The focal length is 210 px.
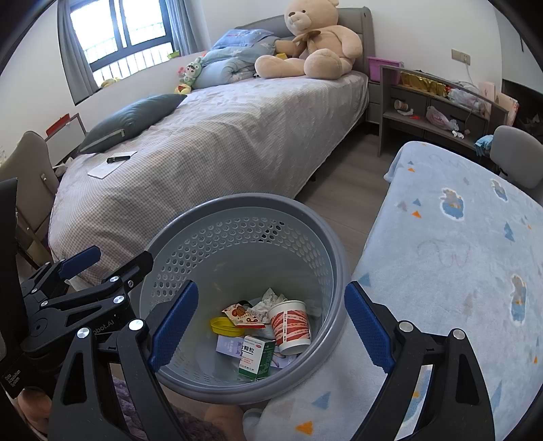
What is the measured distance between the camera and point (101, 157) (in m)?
0.521

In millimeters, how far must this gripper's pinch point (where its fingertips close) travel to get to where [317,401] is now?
121

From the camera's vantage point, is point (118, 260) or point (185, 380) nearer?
point (185, 380)

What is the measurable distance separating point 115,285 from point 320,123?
921 mm

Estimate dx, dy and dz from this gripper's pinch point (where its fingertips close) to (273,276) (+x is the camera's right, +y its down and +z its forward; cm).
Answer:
(0.1, 5.9, 26.6)

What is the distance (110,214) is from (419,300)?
0.526 m

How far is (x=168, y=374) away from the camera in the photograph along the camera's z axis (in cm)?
13.4

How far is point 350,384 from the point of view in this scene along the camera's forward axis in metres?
0.136

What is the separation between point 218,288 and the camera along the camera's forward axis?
1.251 feet

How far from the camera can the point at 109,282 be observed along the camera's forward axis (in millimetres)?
98

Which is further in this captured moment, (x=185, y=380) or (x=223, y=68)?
(x=223, y=68)

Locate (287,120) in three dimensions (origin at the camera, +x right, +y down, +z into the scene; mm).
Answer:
(54, -366, 648)

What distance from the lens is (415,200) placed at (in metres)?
0.272

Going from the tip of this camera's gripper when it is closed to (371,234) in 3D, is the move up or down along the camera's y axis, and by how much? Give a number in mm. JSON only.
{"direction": "up", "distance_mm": 27}

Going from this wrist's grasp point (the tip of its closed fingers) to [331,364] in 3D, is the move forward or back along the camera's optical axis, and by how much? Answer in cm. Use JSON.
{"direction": "forward", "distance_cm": 2.3}

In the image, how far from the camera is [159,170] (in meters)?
0.396

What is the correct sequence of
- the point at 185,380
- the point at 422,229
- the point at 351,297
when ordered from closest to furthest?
1. the point at 351,297
2. the point at 185,380
3. the point at 422,229

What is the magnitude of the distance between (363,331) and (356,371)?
10.7cm

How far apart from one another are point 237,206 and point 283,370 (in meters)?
0.230

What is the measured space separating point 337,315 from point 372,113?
5.134 feet

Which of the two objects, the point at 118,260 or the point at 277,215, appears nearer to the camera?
the point at 277,215

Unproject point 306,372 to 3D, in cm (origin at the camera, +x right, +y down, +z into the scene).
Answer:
(2.7, 11.4, 13.3)

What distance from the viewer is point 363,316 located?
0.084 meters

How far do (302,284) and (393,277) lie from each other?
171mm

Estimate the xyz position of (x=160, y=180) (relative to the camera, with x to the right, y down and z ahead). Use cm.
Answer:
(-24.4, -10.1, 40.1)

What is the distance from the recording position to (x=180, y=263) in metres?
0.305

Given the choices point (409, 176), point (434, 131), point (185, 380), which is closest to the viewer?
point (185, 380)
